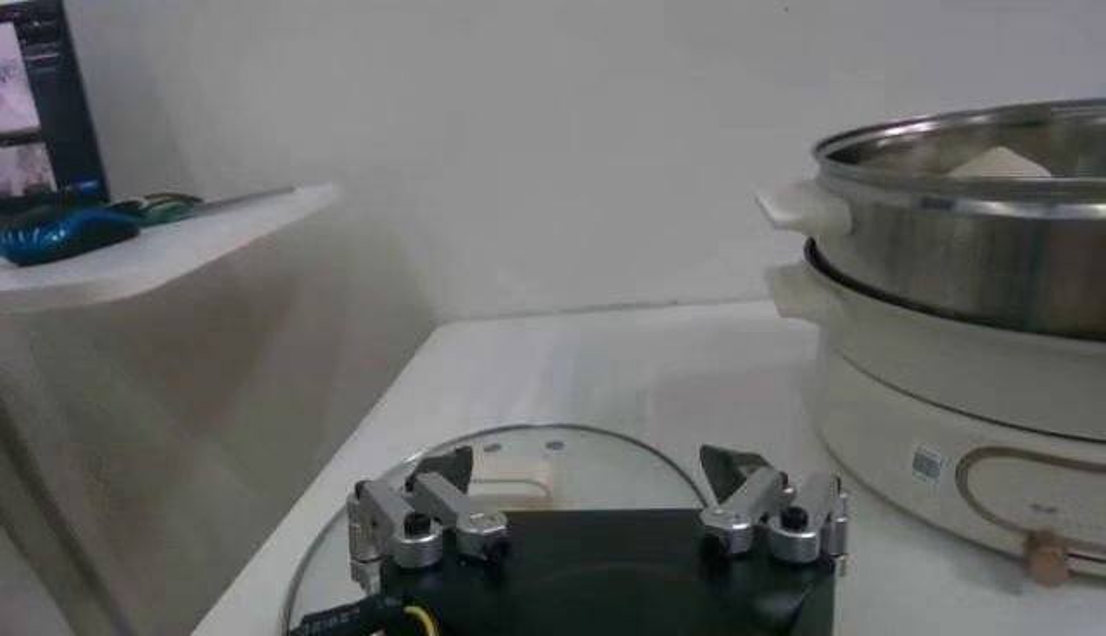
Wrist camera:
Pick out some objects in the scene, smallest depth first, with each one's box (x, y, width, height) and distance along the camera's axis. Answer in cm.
white electric cooker: [769, 263, 337, 321], 30.1 cm
stainless steel steamer pot: [759, 100, 347, 240], 30.9 cm
white food piece: [949, 147, 103, 31], 41.1 cm
blue computer mouse: [0, 206, 140, 60], 42.2 cm
black monitor: [0, 0, 109, 214], 64.9 cm

